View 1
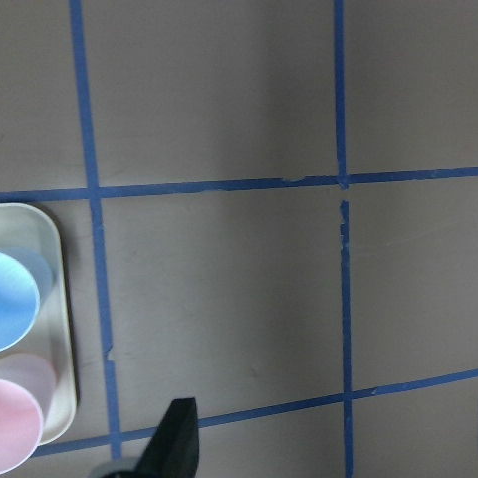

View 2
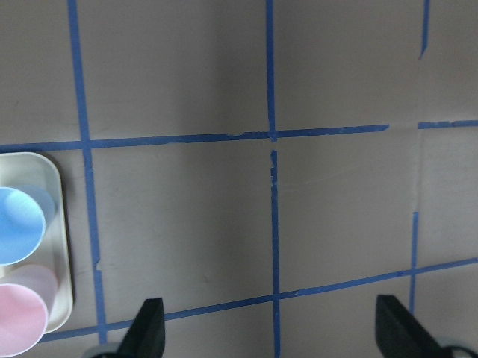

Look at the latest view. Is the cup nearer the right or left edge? left
